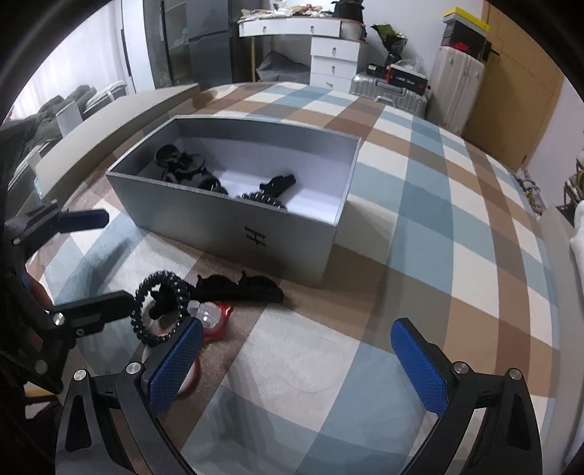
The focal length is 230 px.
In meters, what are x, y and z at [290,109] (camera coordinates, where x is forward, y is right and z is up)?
(0.329, -0.013, 0.246)

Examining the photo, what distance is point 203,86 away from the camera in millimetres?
1559

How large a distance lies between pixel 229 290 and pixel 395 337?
0.10 metres

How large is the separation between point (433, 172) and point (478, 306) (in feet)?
0.61

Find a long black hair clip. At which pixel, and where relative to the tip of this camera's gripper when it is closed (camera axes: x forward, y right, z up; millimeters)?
(237, 289), offset (9, -39, 14)

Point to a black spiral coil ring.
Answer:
(159, 311)

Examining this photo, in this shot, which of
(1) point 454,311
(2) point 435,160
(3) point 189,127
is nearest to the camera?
(1) point 454,311

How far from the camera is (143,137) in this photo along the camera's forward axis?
0.883ft

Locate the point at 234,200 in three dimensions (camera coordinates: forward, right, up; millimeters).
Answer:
(105, -31, 26)

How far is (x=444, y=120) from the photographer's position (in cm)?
107.0

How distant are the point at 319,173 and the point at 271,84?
0.43 meters

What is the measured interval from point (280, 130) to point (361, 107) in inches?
12.00

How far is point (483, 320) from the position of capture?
138 millimetres

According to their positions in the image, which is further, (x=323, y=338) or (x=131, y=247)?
(x=131, y=247)

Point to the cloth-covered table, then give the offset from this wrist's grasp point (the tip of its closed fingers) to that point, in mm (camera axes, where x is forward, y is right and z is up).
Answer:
(438, 219), offset (69, 143, 72)

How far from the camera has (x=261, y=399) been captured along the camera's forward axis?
0.359 feet

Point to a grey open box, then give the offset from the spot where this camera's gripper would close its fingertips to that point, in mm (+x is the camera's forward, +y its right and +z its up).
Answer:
(234, 227), offset (-6, -37, 52)

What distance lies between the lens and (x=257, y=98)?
1.197 feet

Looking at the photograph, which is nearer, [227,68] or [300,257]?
[300,257]

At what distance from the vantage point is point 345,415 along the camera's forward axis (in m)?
0.10

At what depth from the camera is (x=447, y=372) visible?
6.0 cm
